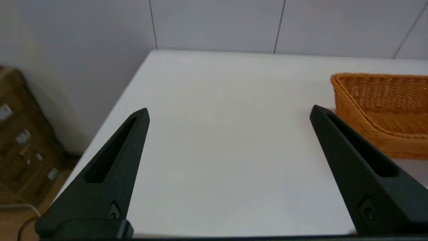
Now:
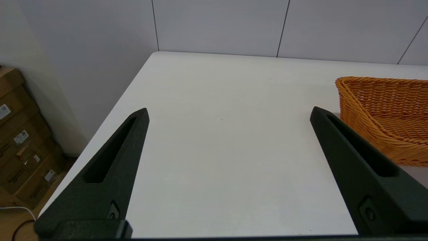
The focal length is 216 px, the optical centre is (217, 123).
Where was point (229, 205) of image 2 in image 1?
[228, 199]
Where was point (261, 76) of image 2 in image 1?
[258, 73]
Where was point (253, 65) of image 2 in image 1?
[250, 62]
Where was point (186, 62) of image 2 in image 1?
[184, 60]
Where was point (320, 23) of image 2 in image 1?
[316, 20]
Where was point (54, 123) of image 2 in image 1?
[55, 122]
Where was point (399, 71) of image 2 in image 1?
[394, 65]
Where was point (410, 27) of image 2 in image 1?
[405, 22]
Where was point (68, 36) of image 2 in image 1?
[67, 36]
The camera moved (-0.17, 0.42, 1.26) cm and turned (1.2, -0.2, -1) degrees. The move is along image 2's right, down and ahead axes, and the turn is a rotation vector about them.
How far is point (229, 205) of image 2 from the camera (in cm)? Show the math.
Same point in image 1: (228, 199)
Lens distortion: small
With the camera's turn undone = (228, 199) rotated by (-1.2, 0.2, 1) degrees = (227, 204)
Shift in x = 227 − 229 = -2 px, too small to triangulate
Depth by eye ≈ 30.7 cm
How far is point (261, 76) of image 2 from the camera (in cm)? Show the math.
Same point in image 1: (258, 73)
Lens distortion: small
With the camera's turn undone = (258, 73) rotated by (-1.2, 0.2, 1) degrees = (259, 78)
Shift in x = 259 − 261 = -2 px, too small to triangulate
Depth by eye ≈ 59.6 cm
